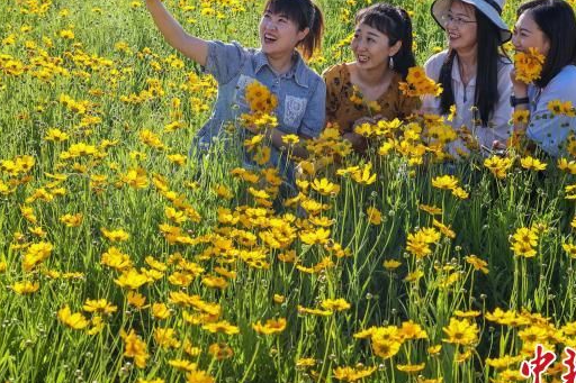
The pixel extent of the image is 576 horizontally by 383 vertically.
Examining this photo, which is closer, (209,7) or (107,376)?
(107,376)

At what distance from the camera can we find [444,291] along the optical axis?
2.46m

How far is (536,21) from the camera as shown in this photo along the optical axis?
13.1 feet

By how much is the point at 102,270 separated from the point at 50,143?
134 centimetres

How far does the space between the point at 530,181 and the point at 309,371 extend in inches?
54.9

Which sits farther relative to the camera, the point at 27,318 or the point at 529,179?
the point at 529,179

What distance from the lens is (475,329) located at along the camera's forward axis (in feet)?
6.94

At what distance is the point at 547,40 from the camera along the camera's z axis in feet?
13.1

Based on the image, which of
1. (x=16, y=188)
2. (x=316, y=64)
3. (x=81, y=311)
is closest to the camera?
(x=81, y=311)

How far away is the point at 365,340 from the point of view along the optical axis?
8.93ft

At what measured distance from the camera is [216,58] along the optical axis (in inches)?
160

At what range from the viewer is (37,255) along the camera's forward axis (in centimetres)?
224

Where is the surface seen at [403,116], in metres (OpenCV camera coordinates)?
(0.51, -0.33, 4.19)

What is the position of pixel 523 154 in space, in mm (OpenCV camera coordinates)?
(872, -138, 3523)

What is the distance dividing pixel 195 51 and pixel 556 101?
4.96ft

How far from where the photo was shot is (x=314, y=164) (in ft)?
10.9

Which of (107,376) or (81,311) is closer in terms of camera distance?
(107,376)

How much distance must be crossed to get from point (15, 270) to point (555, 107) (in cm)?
191

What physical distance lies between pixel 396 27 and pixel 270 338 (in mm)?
2176

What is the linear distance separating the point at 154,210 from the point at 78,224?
0.47 meters

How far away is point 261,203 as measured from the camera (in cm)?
287

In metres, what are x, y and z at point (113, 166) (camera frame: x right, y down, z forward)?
(-0.58, -0.08, 3.13)

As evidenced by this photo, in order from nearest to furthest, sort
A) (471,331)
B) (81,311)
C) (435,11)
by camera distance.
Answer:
1. (471,331)
2. (81,311)
3. (435,11)
